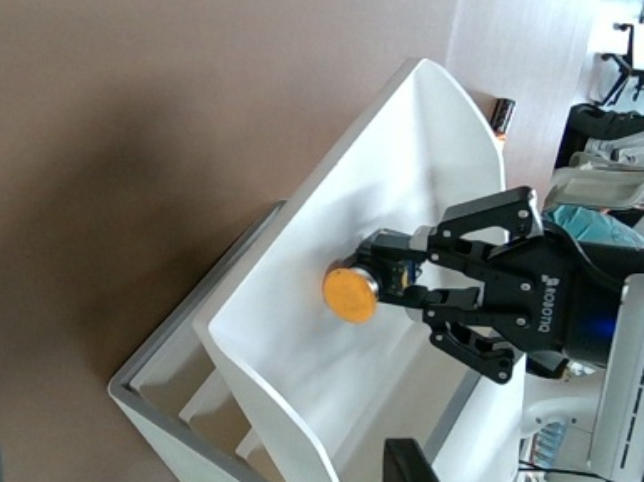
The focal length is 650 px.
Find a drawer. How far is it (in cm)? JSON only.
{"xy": [366, 169], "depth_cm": 43.3}
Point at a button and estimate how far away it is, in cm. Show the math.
Pixel: (352, 294)
Endpoints: (322, 289), (377, 301)
Apparent span = √((377 - 322)² + (301 - 289)²) = 56 px
Actual span ≈ 3.6 cm
Depth = focal length × actual span / apparent span = 650 × 3.6 / 56 = 41.8 cm
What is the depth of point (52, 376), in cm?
55.6
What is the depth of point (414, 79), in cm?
44.2
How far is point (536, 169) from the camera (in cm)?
146.9
